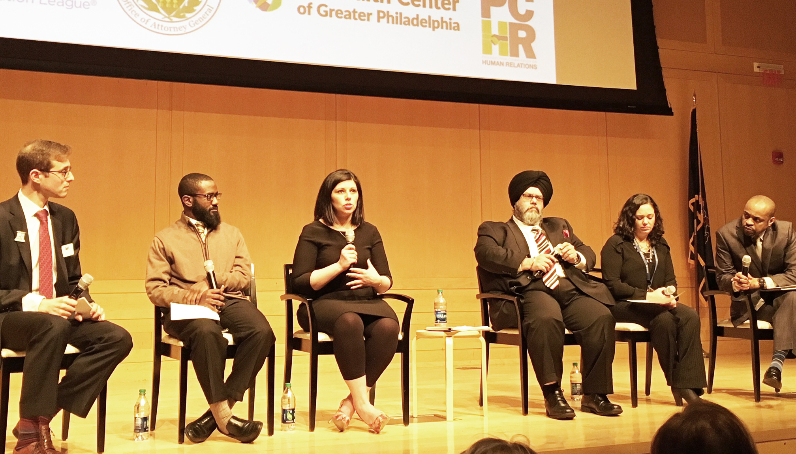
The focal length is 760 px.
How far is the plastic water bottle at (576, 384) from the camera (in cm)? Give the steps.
Endpoints: (575, 362), (577, 401)
Real span ≈ 21.5 cm
Apparent span = √((577 - 575)² + (401 - 362)²) = 39 px
Distance from the camera = focal length × real span / apparent span = 760 × 21.5 / 39 = 419.0 cm
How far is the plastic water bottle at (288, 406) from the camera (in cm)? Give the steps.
Endpoints: (288, 382), (287, 431)
Real span ≈ 21.3 cm
Apparent span = √((288 - 287)² + (431 - 382)²) = 49 px
Distance from the camera = focal length × real span / apparent span = 760 × 21.3 / 49 = 330.4 cm
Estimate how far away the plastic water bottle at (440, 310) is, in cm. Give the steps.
Endpoints: (439, 288), (440, 326)
Real span ≈ 19.5 cm
Apparent span = √((440 - 439)² + (326 - 288)²) = 38 px
Distance from the camera = focal length × real span / apparent span = 760 × 19.5 / 38 = 390.0 cm
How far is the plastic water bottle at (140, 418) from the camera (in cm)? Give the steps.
Endpoints: (142, 388), (141, 440)
Real span ≈ 21.2 cm
Apparent span = √((142 - 141)² + (440 - 388)²) = 52 px
Distance from the camera = focal length × real span / apparent span = 760 × 21.2 / 52 = 309.8 cm
